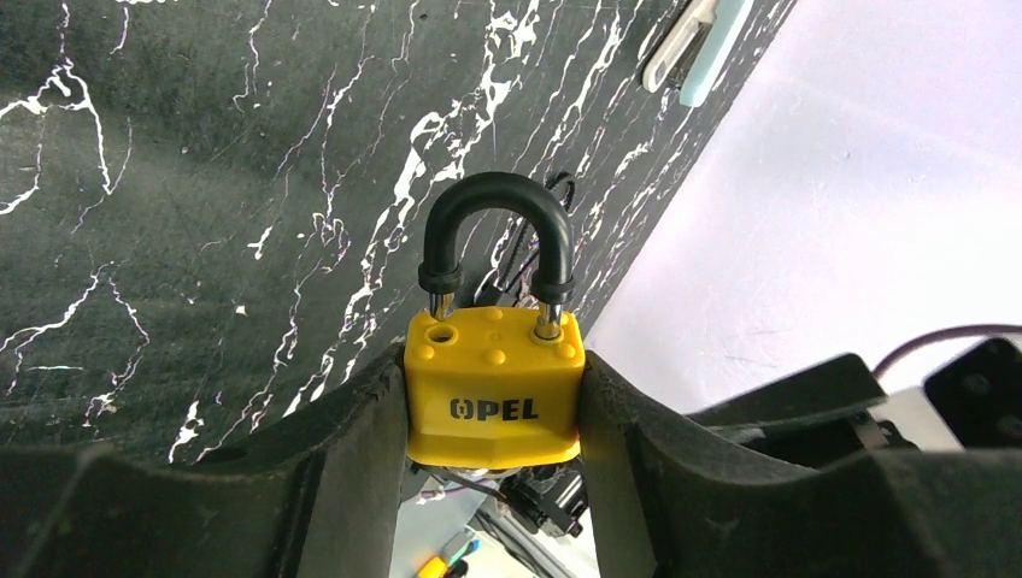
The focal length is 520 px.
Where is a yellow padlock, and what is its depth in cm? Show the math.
Location: (494, 358)
Endpoints: (412, 320), (576, 320)
Span in the image = 576 - 412 = 164 px
Physical span ≈ 4.2 cm
Depth = focal length * physical span / span in the image = 520 * 4.2 / 164 = 13.3 cm
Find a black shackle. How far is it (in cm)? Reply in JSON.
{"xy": [509, 192], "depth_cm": 10.7}
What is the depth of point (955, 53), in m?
0.615
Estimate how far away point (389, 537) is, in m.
0.110
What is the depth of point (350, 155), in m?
0.234
